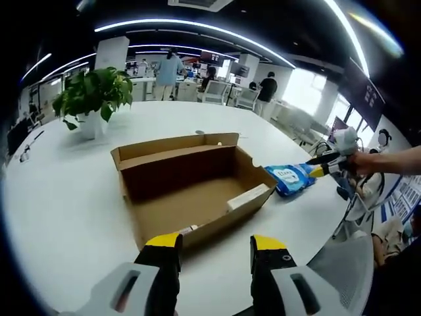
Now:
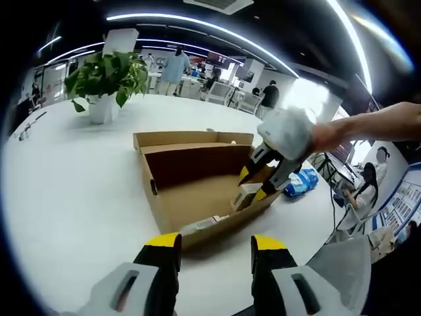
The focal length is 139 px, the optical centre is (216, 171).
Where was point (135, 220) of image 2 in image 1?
[122, 231]
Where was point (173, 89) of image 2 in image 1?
[169, 92]
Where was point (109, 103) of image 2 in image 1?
[97, 118]
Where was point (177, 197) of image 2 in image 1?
[161, 206]
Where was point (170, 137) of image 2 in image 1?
[155, 146]
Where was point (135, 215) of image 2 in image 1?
[122, 226]
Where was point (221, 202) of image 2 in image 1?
[205, 208]
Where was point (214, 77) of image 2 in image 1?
[210, 76]
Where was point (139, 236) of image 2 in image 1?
[125, 245]
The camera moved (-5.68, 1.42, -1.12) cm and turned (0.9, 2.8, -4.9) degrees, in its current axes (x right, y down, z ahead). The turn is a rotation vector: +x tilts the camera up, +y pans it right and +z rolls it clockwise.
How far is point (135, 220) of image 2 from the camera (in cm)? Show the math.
Match in image 1: (122, 231)
Lens distortion: too large to triangulate
Depth ≈ 20.4 cm
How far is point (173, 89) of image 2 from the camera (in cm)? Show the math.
Match in image 1: (169, 92)
Lens distortion: too large to triangulate
Depth ≈ 231.0 cm
